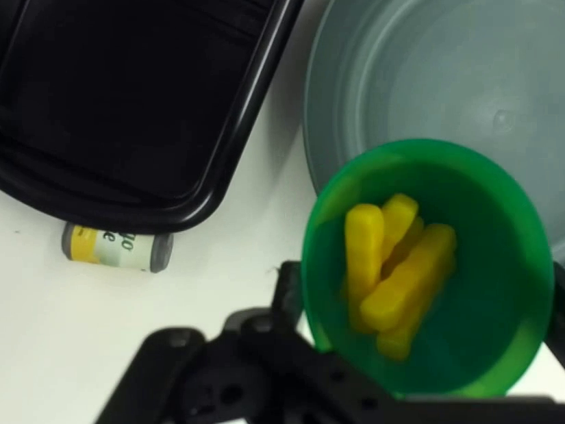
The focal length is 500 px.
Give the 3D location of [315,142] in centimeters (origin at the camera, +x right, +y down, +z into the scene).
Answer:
(2.0, -4.2, 29.9)

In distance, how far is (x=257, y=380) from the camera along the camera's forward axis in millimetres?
114

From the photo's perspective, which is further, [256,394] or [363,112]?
[363,112]

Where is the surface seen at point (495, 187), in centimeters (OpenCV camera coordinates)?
(6.7, -0.8, 15.4)

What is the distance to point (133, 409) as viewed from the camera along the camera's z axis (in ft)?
0.305

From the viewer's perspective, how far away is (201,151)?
29.7 centimetres

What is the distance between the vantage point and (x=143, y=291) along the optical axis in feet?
1.013

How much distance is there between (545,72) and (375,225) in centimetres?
21.4

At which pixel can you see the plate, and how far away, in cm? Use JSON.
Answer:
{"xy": [516, 54], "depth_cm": 30.1}

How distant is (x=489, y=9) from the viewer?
0.976ft

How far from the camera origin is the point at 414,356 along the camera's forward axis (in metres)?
0.170

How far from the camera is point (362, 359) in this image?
164 millimetres

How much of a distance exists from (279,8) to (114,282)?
18.3cm

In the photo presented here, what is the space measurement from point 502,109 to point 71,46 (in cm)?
25.5

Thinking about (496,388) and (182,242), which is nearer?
(496,388)

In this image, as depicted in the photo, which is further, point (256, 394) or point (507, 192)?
point (507, 192)

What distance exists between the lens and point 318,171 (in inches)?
11.80

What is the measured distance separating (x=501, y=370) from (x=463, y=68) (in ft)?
0.690
